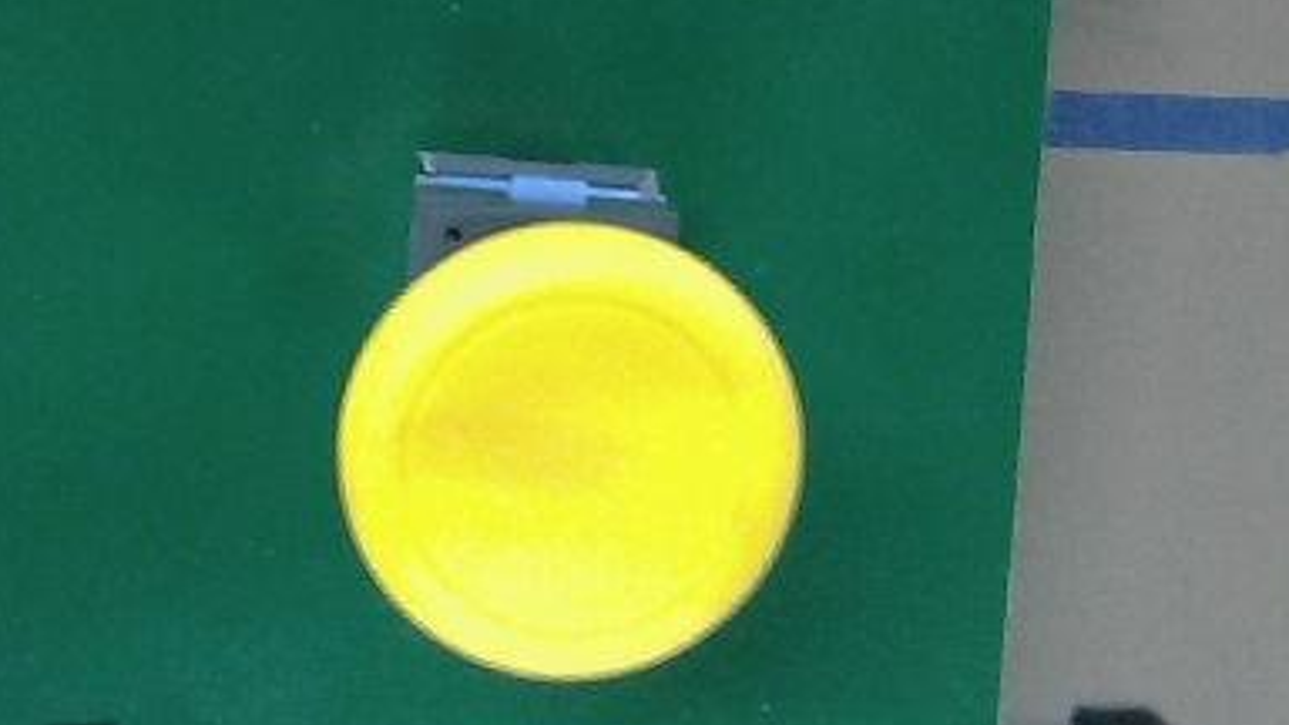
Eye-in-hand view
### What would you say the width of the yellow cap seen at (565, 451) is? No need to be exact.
5 centimeters

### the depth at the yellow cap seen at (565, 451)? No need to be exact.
15 centimeters

